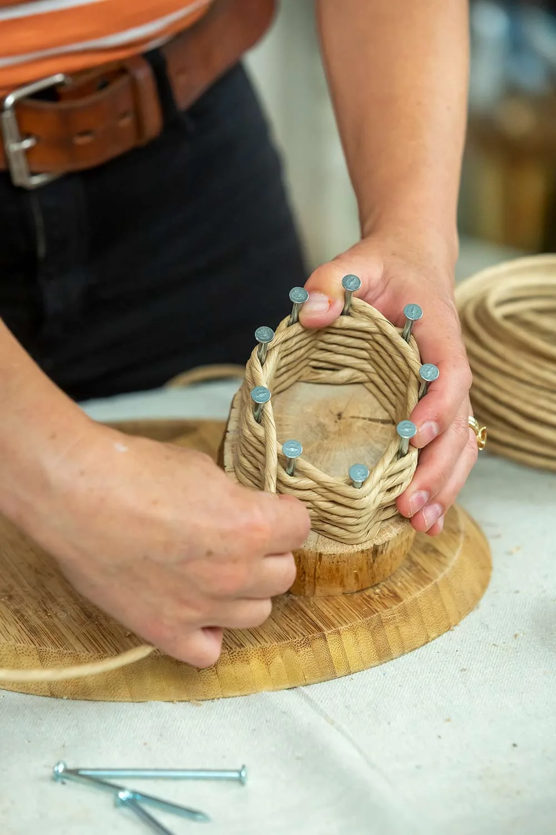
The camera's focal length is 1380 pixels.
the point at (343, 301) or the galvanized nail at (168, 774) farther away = the point at (343, 301)
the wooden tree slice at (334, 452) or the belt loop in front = the wooden tree slice
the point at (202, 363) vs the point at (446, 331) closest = the point at (446, 331)
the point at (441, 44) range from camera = 69 cm
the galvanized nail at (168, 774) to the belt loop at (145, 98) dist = 36 cm
